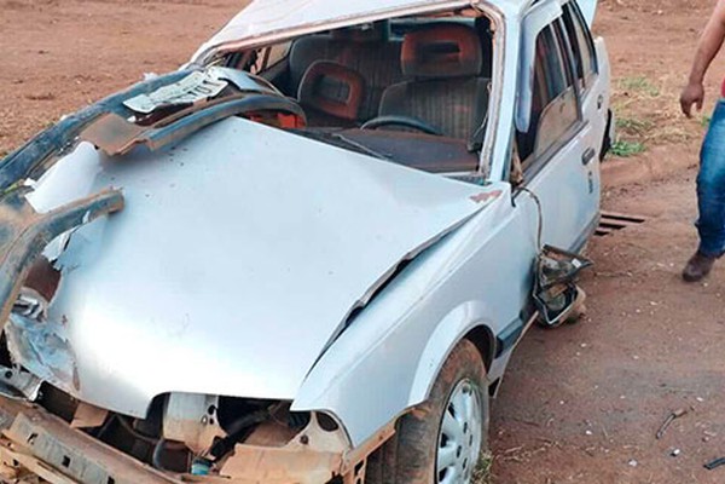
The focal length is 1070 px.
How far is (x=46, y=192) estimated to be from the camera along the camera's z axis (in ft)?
12.5

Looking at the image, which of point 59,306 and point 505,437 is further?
point 505,437

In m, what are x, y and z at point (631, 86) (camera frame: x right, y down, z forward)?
(2.52, -1.46, 10.02)

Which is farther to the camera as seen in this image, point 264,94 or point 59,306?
point 264,94

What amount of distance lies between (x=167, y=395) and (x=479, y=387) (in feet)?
3.93

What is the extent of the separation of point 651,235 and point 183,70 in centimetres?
348

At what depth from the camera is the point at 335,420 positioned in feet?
9.77

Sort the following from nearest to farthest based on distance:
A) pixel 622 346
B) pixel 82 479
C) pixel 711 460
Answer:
pixel 82 479 < pixel 711 460 < pixel 622 346

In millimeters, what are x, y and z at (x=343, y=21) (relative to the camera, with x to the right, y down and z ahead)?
(-81, -949, 4594)

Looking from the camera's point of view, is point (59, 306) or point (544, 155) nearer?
point (59, 306)

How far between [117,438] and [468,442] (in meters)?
1.19

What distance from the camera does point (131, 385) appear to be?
10.0ft

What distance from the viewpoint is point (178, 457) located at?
319 centimetres

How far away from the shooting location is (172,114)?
400cm

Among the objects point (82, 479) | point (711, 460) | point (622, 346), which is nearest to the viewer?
point (82, 479)

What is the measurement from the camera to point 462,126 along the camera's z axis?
15.3 feet

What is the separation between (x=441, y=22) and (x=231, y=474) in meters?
2.70

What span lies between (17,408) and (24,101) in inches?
273

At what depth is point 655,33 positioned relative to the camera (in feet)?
43.0

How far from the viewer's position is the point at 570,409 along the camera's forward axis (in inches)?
182

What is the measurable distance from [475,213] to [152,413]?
137cm

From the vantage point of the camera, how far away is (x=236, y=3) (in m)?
15.1

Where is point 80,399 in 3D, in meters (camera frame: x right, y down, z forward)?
(-0.83, 0.47, 3.15)
